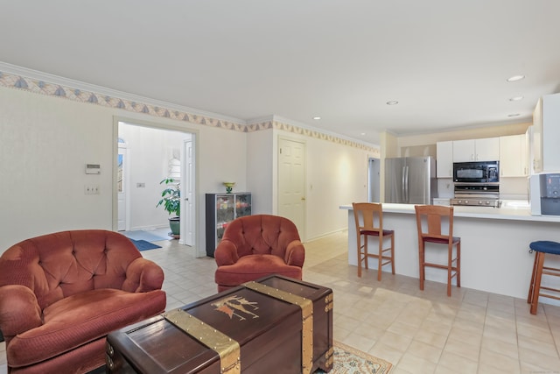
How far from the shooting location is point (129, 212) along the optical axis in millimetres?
7242

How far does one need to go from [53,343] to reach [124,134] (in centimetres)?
672

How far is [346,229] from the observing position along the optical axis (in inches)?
279

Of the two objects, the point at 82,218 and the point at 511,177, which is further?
the point at 511,177

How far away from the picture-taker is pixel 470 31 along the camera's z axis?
2248mm

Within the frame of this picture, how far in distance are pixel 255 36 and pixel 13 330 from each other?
8.21ft

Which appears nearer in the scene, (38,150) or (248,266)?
(248,266)

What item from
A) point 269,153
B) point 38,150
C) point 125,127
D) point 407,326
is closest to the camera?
point 407,326

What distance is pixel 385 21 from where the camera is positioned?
6.92 feet

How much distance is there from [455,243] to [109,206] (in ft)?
13.7

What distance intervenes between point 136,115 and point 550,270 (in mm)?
5147

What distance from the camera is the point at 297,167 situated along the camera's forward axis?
18.3ft

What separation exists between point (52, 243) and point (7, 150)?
1.61 meters

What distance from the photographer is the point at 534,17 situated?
2041 mm

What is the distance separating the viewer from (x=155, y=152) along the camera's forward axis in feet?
25.3

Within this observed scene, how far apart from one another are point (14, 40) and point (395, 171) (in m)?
6.00

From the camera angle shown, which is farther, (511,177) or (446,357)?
(511,177)

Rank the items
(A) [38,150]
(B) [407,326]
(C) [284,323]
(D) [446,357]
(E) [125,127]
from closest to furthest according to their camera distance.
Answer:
(C) [284,323] < (D) [446,357] < (B) [407,326] < (A) [38,150] < (E) [125,127]

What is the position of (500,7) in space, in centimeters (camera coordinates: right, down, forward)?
(152, -124, 194)

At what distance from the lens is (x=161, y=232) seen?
712 cm

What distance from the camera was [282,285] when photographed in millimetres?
1975

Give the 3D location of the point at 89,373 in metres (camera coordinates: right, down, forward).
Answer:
(-1.10, 1.07, 1.61)

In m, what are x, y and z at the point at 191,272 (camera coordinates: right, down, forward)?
(-1.23, 1.19, 3.88)
